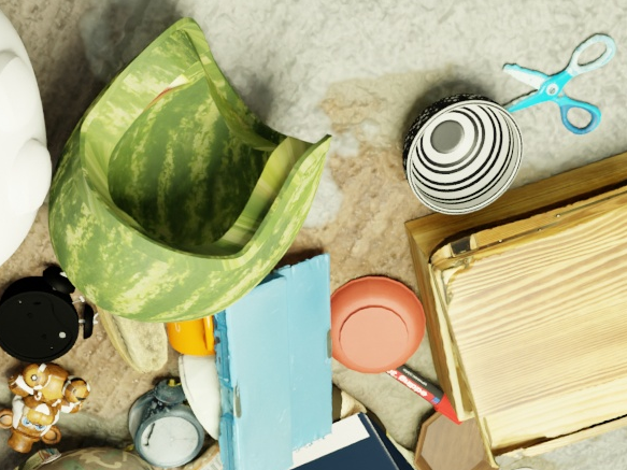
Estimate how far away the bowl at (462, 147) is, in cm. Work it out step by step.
Opposite edges: (462, 94), (462, 214)
Physical size ≈ 12.3 cm
Size in the image = 214 - 94 = 120 px
Focal length ≈ 990 px
Depth = focal length * physical size / size in the image = 990 * 12.3 / 120 = 101.5 cm
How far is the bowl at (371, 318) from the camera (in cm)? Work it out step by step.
Opposite edges: (377, 275), (377, 373)
Physical size ≈ 11.2 cm
Size in the image = 373 - 275 = 98 px
Depth = focal length * physical size / size in the image = 990 * 11.2 / 98 = 113.1 cm
